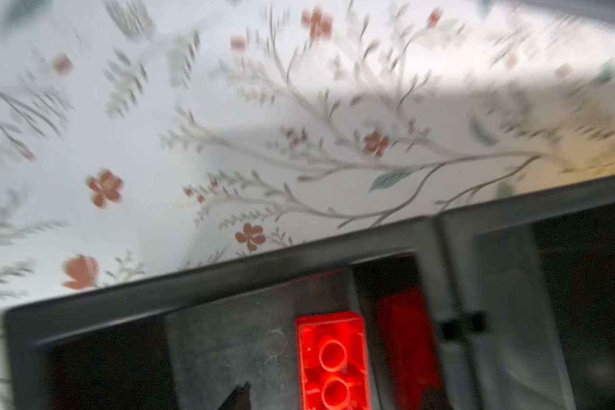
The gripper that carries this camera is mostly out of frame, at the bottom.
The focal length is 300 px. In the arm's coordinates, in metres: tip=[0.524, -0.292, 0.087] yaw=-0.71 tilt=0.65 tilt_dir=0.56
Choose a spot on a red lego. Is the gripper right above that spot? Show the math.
Red lego: at (335, 396)
Where the gripper would land: (313, 366)
Offset right in the image ≈ 0.011 m
Offset up in the image ≈ -0.013 m
Image right, in the arm's axes = (cos(yaw), sin(yaw)) = (cos(-0.71), sin(-0.71)) = (0.758, -0.652)
Image up, in the arm's axes = (-sin(yaw), cos(yaw)) = (0.652, 0.758)
Move = offset right × image right + offset up × image up = 0.011 × (0.758, -0.652) + (-0.013) × (0.652, 0.758) = (0.000, -0.017) m
New position = tip + move = (0.524, -0.292) + (0.000, -0.017) = (0.524, -0.309) m
Distance to move = √(0.000² + (-0.017)²) = 0.017 m
Lined up (within 0.02 m)? 0.017 < 0.02, so yes
